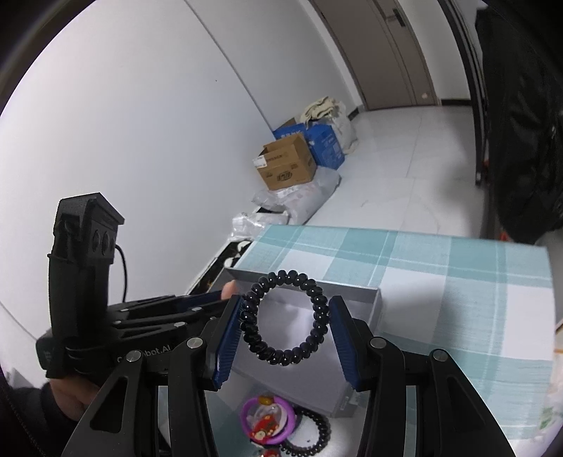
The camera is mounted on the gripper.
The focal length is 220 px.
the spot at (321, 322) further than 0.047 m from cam yes
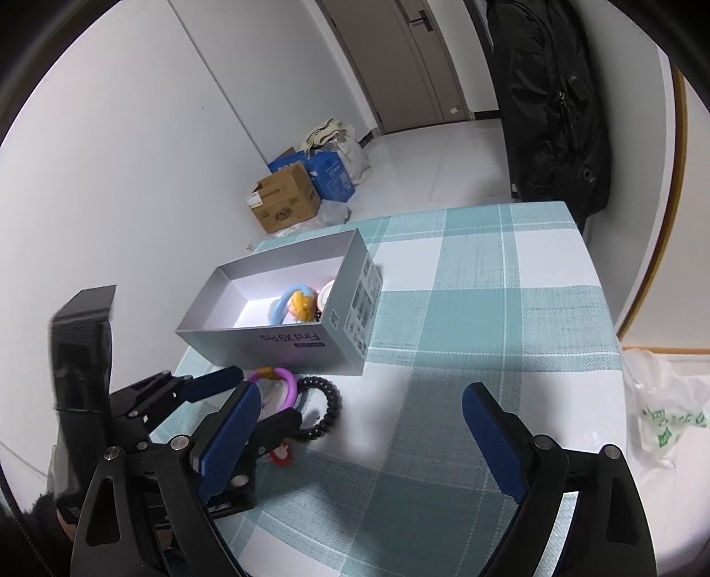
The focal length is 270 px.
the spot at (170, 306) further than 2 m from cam no
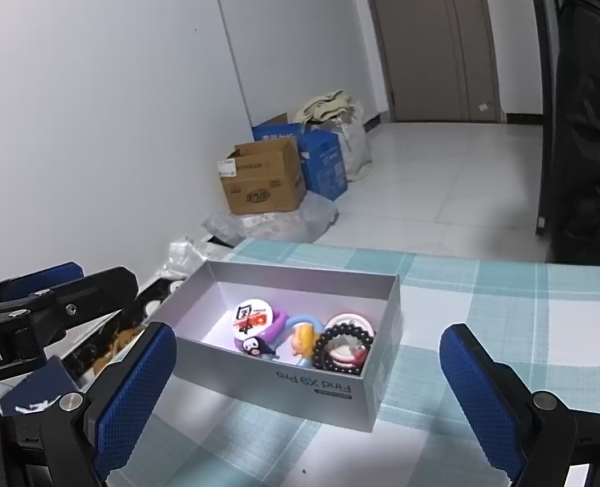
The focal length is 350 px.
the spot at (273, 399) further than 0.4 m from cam no
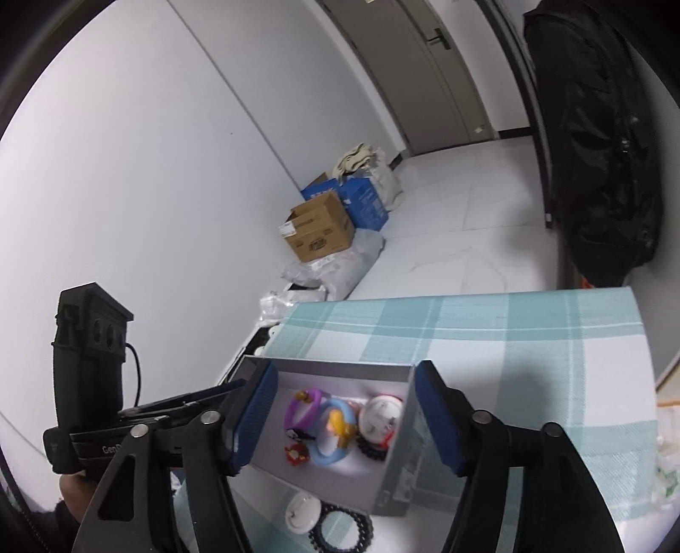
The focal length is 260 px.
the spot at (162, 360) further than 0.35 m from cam yes
